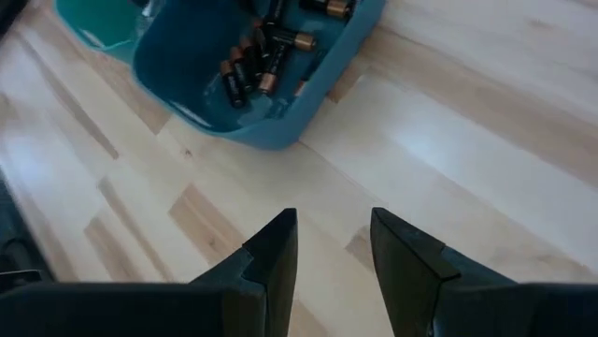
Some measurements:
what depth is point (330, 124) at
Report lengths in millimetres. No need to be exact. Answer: Close to 257 millimeters.
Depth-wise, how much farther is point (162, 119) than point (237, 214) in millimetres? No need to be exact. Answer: 60 millimeters behind.
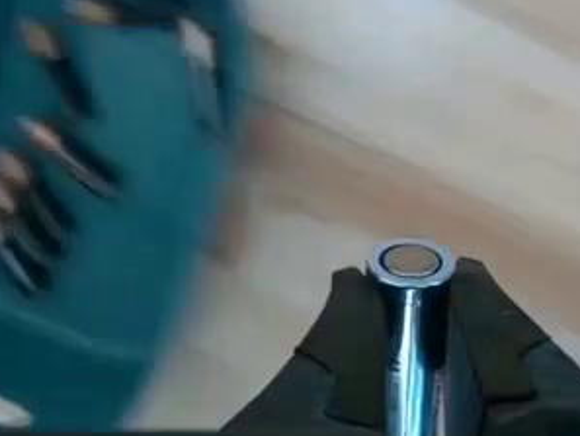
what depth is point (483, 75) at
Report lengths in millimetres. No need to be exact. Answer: Close to 270 millimeters.
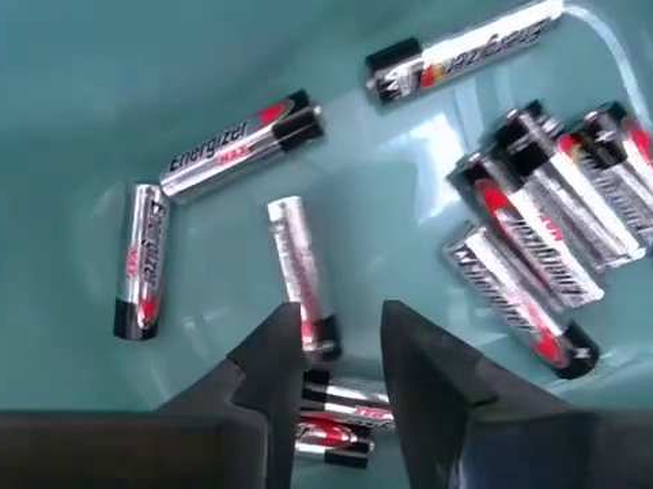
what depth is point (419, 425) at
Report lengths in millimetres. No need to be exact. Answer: Close to 79 millimeters.
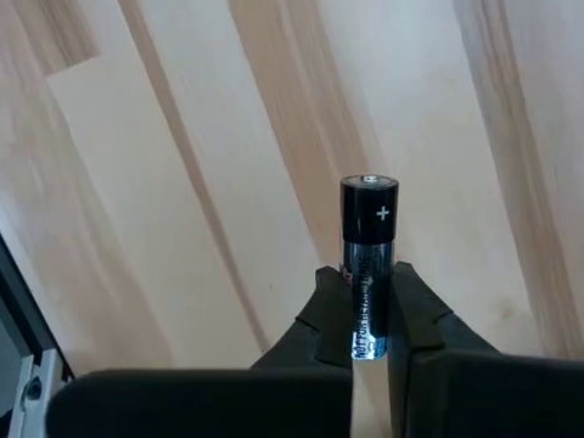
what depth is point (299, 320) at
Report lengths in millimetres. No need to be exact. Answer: Close to 76 millimeters.
